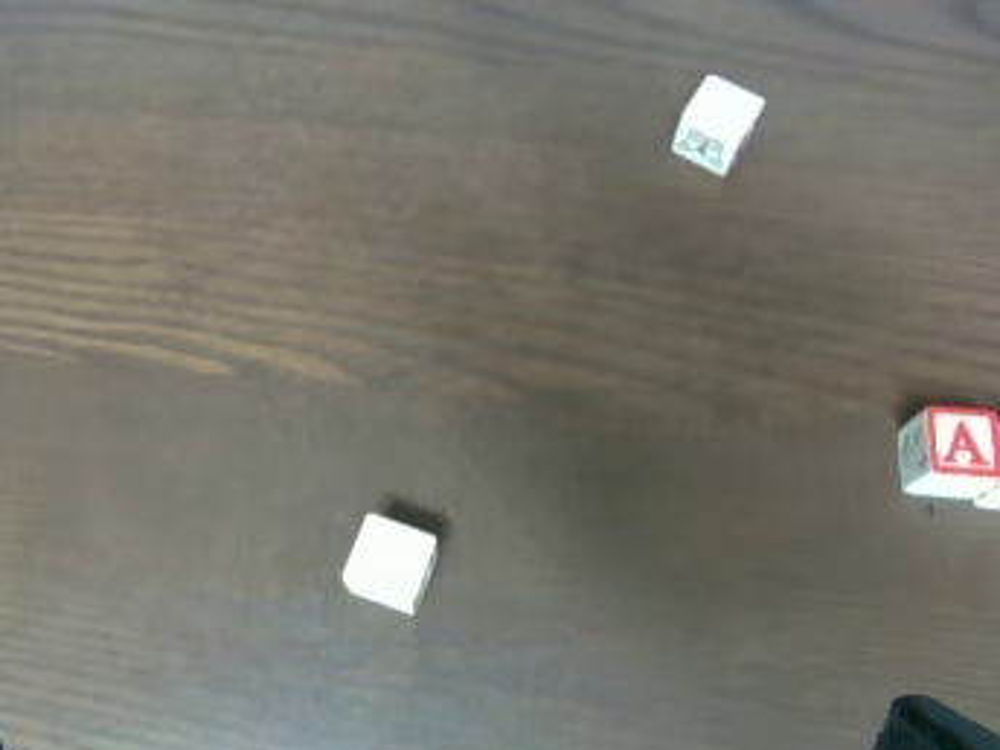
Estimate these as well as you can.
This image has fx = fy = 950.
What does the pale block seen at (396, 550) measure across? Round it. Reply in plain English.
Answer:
Edge to edge, the pale block seen at (396, 550) spans 0.03m.
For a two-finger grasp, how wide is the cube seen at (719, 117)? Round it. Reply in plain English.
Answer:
From the image, the width of the cube seen at (719, 117) is estimated at 0.03m.
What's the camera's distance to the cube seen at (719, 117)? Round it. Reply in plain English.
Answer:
The distance from the camera to the cube seen at (719, 117) is 0.45m.
